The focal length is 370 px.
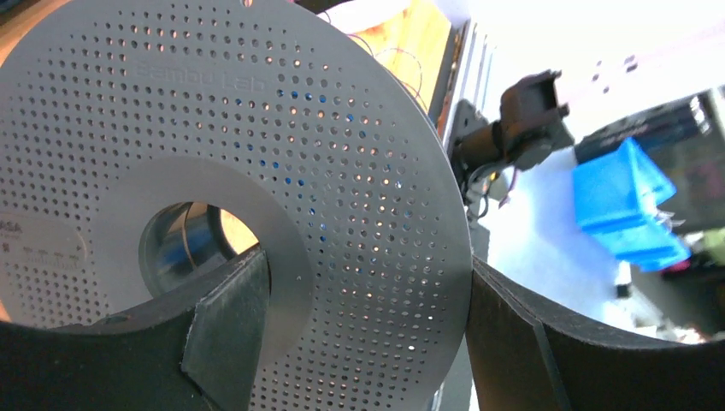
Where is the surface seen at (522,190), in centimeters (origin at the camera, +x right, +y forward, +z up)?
(25.0, 60.0, 3.1)

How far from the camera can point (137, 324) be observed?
0.068 meters

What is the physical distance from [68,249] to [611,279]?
2.793ft

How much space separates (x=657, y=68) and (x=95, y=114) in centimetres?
41.2

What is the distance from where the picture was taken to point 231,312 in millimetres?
100

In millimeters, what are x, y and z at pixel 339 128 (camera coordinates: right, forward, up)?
(-9, 115, 25)

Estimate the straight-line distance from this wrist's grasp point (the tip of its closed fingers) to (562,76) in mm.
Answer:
348

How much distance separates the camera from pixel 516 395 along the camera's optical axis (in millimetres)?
88

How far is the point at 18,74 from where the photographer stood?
119 mm

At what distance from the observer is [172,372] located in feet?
0.232

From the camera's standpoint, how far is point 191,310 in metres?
0.080

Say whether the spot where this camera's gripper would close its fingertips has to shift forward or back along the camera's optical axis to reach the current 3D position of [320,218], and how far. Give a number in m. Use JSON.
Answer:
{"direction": "back", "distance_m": 0.028}

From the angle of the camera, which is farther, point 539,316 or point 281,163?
point 281,163

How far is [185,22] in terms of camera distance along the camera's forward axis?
115mm

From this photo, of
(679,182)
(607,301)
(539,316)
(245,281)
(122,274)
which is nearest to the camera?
(539,316)

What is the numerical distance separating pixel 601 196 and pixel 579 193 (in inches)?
1.91

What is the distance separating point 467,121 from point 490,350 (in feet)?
1.561

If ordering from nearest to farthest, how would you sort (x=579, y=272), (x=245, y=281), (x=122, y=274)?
1. (x=245, y=281)
2. (x=122, y=274)
3. (x=579, y=272)

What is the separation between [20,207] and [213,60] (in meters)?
0.090

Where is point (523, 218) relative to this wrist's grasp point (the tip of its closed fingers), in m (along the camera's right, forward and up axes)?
(0.243, 0.428, 0.004)

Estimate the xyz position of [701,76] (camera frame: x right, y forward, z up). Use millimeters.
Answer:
(284, 312, 113)

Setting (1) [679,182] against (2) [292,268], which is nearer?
(2) [292,268]

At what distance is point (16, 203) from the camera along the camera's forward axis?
0.131m

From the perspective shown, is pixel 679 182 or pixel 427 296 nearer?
pixel 427 296

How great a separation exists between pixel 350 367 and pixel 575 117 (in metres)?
0.353

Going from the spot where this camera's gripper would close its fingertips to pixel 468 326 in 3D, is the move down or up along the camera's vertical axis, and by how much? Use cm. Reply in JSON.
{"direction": "down", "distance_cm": 2.2}

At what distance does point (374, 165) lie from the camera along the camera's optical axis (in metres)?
0.117
